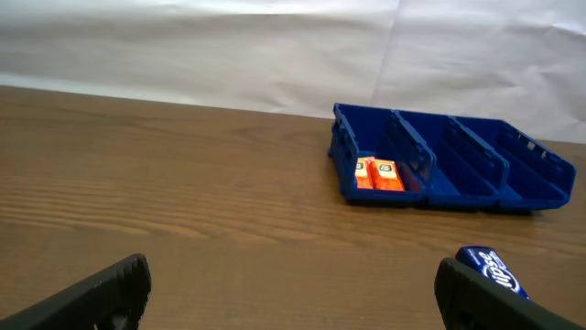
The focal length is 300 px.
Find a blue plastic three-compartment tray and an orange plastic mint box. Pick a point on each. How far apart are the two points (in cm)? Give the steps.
Blue plastic three-compartment tray: at (471, 163), depth ≈ 42.5 cm
Orange plastic mint box: at (383, 170), depth ≈ 40.8 cm
Gap across the image ≈ 13.4 cm
Depth gap = 42.5 - 40.8 = 1.7 cm
Total distance = sqrt(gap across the image^2 + depth gap^2) = sqrt(13.4^2 + 1.7^2) = 13.5 cm
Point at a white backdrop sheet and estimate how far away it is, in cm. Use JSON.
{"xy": [471, 58], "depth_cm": 56.0}
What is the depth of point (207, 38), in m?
0.538
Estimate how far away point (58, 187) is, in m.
0.357
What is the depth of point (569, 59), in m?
0.569
